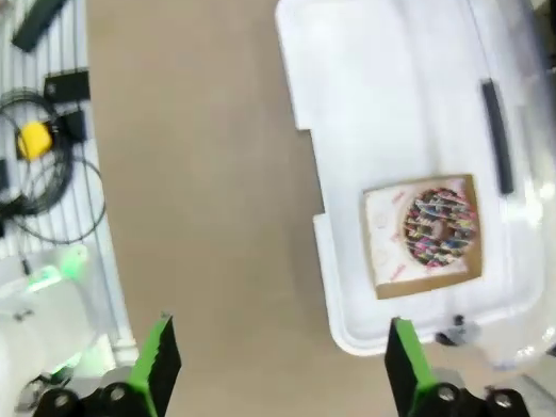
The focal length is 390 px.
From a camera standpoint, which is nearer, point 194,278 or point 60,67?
point 194,278

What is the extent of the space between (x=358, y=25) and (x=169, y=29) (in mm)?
237

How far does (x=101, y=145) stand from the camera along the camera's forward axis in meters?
0.454

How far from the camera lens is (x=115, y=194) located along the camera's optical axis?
45.7cm

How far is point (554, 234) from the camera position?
1.433 feet

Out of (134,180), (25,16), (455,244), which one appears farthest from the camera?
(25,16)

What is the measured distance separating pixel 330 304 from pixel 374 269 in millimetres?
69

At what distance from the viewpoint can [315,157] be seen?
17.94 inches

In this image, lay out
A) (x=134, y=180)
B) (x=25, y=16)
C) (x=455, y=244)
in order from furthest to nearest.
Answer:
(x=25, y=16) → (x=134, y=180) → (x=455, y=244)

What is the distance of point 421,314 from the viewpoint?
0.452 m

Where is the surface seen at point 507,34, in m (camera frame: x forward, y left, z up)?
(0.436, -0.324, 0.249)

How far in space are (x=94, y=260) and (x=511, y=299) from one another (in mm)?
659

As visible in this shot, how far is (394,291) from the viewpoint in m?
0.448

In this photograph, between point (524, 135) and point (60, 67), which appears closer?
point (524, 135)

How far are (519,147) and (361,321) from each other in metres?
0.314

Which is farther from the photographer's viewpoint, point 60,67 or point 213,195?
point 60,67

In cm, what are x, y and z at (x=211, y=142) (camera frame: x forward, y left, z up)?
(45.5, 8.0, 8.0)

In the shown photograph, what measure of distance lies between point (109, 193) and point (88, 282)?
237mm

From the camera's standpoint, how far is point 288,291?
0.464 meters

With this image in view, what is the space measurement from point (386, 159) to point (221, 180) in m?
0.200

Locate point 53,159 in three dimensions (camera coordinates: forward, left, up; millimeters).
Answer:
(592, 391, 91)

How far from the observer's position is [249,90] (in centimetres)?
45.1

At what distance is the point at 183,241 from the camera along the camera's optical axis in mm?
461
